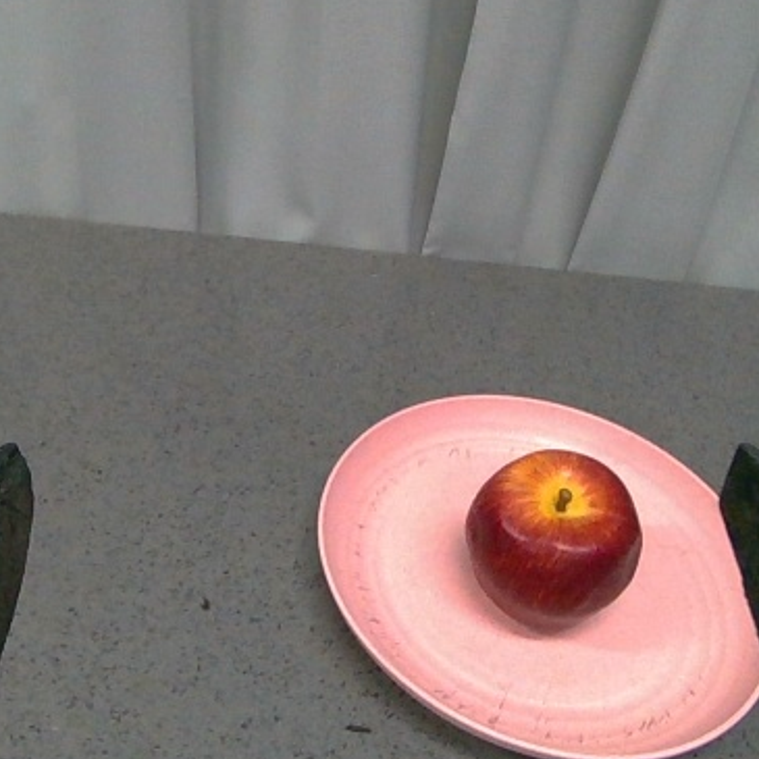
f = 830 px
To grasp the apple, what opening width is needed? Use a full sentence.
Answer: The width across the apple works out to 3.2 inches.
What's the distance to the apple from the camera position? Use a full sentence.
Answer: The depth of the apple is 14.7 inches.
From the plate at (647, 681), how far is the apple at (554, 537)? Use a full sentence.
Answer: The distance from the plate at (647, 681) to the apple at (554, 537) is 3.5 inches.
